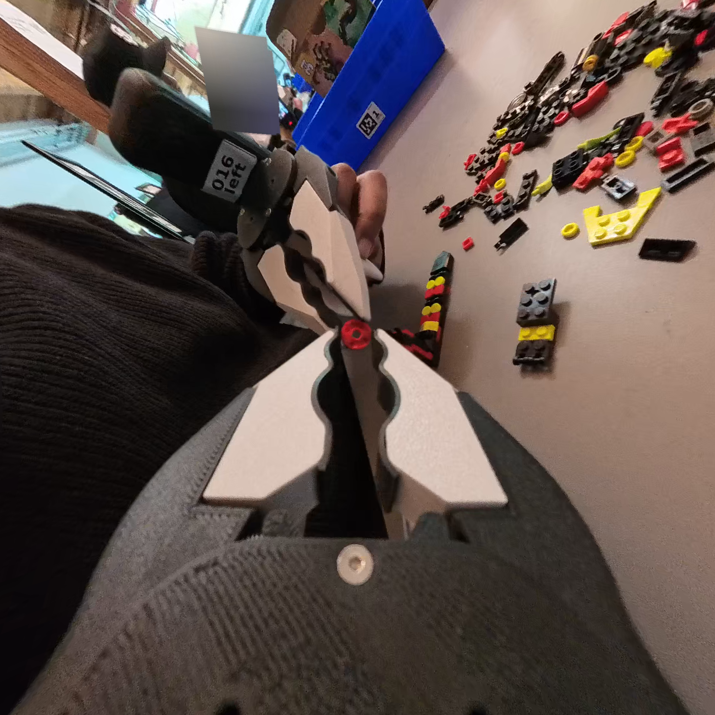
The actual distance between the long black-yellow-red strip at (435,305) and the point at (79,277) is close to 0.293m.
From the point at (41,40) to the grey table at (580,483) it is 2.329m.
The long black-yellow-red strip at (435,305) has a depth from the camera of 0.224m.
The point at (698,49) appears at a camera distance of 0.154m.
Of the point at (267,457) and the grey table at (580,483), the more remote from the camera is the grey table at (580,483).
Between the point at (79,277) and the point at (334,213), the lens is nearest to the point at (334,213).
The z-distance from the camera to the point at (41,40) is 1.284m.
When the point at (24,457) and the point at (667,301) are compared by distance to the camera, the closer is the point at (667,301).
